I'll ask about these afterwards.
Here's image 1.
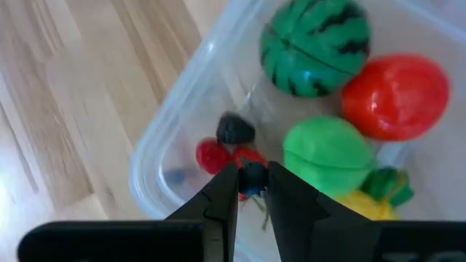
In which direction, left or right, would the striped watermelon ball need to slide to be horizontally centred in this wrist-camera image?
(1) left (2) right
1

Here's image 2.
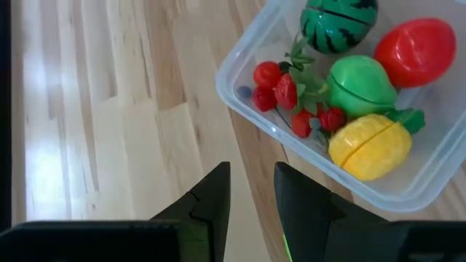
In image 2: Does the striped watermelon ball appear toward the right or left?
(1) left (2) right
2

